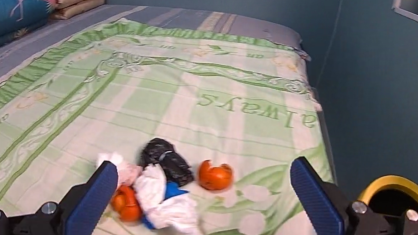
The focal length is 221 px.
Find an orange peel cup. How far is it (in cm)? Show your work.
Pixel: (215, 176)
Endpoints: (197, 172), (233, 181)
Apparent size = sqrt((233 - 197)^2 + (181 - 172)^2) = 37 px
Actual size: about 6.5 cm
Depth = focal length * actual size / apparent size = 221 * 6.5 / 37 = 38.8 cm
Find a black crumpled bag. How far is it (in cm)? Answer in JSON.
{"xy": [167, 161], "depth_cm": 38.2}
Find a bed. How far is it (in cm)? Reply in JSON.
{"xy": [167, 90], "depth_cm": 63.3}
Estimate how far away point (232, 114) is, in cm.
56.0
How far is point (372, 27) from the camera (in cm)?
84.0
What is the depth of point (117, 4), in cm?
188.8
